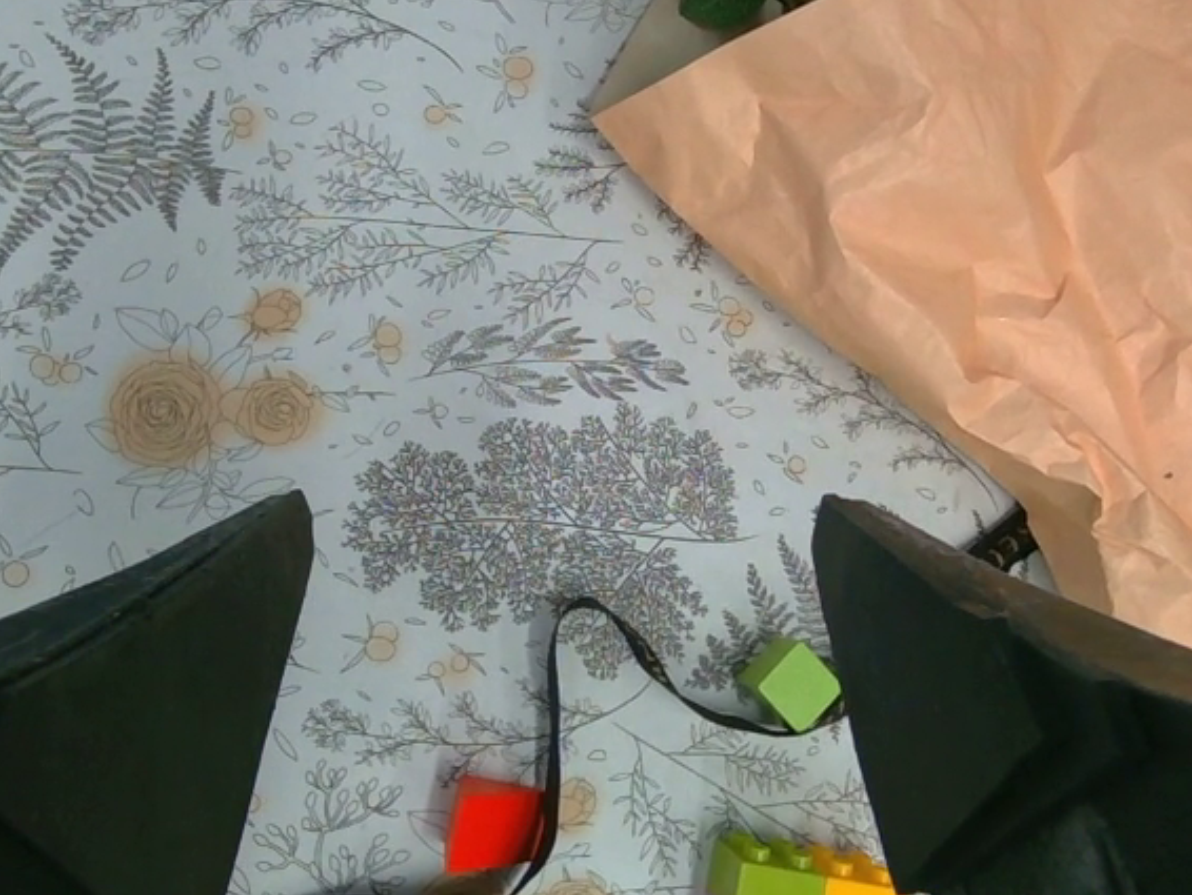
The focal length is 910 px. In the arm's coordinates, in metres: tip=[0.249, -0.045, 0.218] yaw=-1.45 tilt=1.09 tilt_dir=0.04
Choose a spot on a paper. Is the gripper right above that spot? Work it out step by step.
Paper: at (974, 158)
Going straight down, the gripper lands at: (483, 563)
Error right in the picture: about 0.169 m
Error up in the picture: about 0.145 m
Picture right, in the arm's axes = (cos(yaw), sin(yaw)) = (cos(-1.45), sin(-1.45)) = (0.121, -0.993)
Picture up, in the arm's axes = (-sin(yaw), cos(yaw)) = (0.993, 0.121)
Move = error right * picture right + error up * picture up = 0.169 * (0.121, -0.993) + 0.145 * (0.993, 0.121) = (0.164, -0.150) m
Target = tip + move = (0.249, -0.045) + (0.164, -0.150) = (0.413, -0.195) m
Length of the move = sqrt(0.164^2 + (-0.150)^2) = 0.222 m
Lined up (within 0.02 m)? 0.222 >= 0.02, so no
